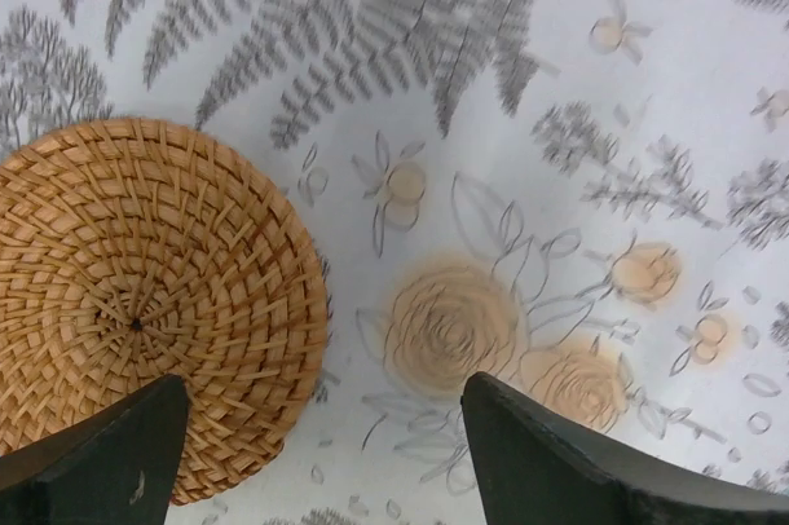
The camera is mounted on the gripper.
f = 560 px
Operator: How much do the fingers need to go left or right to get in line with the woven coaster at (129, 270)?
Robot: 5.3 centimetres left, more or less.
Operator: In the approach direction, what's the distance between the fingertips and the woven coaster?
Robot: Estimated 2.6 centimetres.
